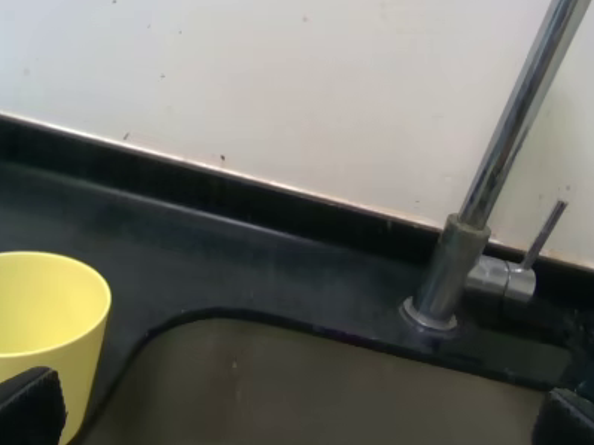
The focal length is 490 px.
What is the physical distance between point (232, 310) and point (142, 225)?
0.454 ft

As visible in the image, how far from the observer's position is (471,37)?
42.4 cm

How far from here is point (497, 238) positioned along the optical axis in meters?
0.491

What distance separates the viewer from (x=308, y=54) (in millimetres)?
440

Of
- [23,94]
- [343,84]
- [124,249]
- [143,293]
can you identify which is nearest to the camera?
[143,293]

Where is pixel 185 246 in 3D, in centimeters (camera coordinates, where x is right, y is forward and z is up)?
(-10.0, 43.9, -2.2)

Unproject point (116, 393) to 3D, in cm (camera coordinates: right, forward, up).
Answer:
(-10.7, 28.6, -10.2)

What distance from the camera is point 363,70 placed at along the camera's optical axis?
0.441 metres

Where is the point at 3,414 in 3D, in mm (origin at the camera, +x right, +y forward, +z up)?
(-48, 79, -32)

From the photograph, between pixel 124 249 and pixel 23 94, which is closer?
pixel 124 249

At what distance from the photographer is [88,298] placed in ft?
0.846

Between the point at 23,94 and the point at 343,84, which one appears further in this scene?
the point at 23,94

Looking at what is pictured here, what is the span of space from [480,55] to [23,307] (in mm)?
400

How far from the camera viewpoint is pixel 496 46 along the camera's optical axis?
425 mm

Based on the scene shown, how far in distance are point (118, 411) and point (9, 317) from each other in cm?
7.9

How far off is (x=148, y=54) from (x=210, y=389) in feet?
1.020

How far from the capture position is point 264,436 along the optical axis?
0.283 meters

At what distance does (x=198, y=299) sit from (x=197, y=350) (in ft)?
0.173

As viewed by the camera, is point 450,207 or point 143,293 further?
point 450,207

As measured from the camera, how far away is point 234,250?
0.451 meters

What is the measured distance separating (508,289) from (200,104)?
31.9cm

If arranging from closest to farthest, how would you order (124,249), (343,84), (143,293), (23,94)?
(143,293), (124,249), (343,84), (23,94)

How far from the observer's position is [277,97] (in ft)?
1.502
